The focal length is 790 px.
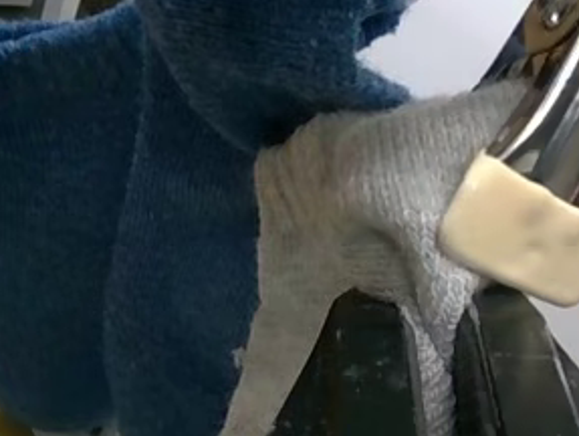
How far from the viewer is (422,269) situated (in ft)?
0.269

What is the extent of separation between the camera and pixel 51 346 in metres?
0.208

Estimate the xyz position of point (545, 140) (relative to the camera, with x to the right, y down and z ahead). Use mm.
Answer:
(27, -8, 82)

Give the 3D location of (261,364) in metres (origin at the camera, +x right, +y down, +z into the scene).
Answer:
(-0.004, 0.020, 0.110)

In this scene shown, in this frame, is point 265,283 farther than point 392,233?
Yes

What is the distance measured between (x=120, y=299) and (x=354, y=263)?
101mm

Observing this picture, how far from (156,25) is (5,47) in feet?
0.204

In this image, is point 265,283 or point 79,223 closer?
point 265,283

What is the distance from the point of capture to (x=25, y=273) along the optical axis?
7.56 inches

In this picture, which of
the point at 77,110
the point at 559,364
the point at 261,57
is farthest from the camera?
the point at 77,110

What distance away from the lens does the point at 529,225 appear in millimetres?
82

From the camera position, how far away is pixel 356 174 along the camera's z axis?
89mm

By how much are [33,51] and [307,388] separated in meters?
0.112

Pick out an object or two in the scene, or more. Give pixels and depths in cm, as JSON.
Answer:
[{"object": "light grey soft ankle sock", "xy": [352, 216], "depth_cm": 8.9}]

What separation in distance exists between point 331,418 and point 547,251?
0.031m

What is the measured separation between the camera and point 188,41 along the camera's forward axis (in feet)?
0.363

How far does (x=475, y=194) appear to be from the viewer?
0.263ft

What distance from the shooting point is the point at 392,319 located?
0.080 metres
